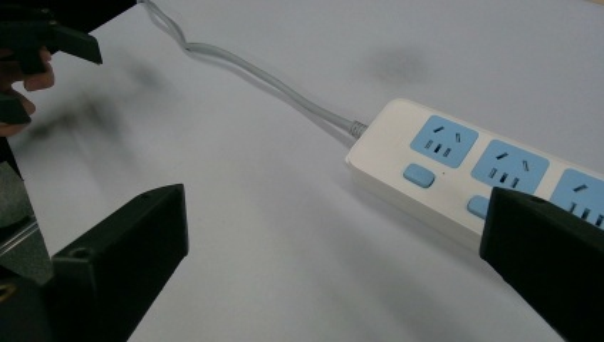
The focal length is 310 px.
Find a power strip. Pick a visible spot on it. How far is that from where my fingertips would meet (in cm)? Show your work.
Where the fingertips would meet: at (326, 188), depth ≈ 11.2 cm
Power strip: at (429, 160), depth ≈ 20.2 cm
Ahead = object depth - fingertip depth = 20.2 - 11.2 = 9.0 cm
Right of the fingertips ≈ 7.5 cm
Down from the fingertips ≈ -1.3 cm
Distance = √(ahead² + right² + down²) = √(9.0² + 7.5² + (-1.3)²) = 11.8 cm
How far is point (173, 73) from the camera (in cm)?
36.3
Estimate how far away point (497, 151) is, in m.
0.195
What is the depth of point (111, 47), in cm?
42.4
